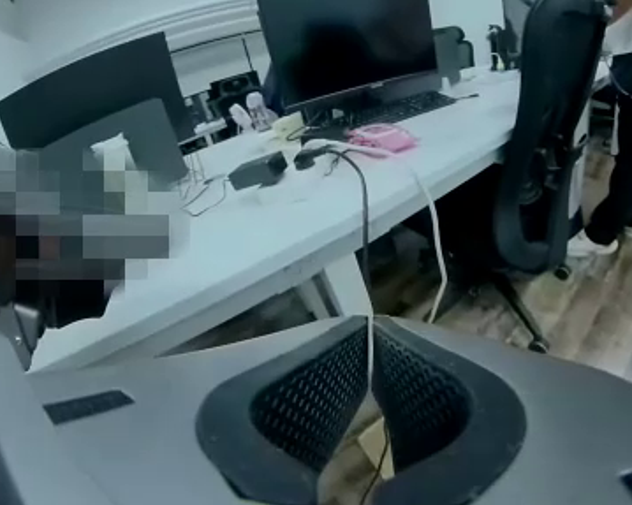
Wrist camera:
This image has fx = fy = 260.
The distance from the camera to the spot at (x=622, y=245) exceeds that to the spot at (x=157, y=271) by 39.8 cm.
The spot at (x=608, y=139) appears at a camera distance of 135.6 cm.
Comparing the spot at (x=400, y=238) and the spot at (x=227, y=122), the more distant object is the spot at (x=227, y=122).
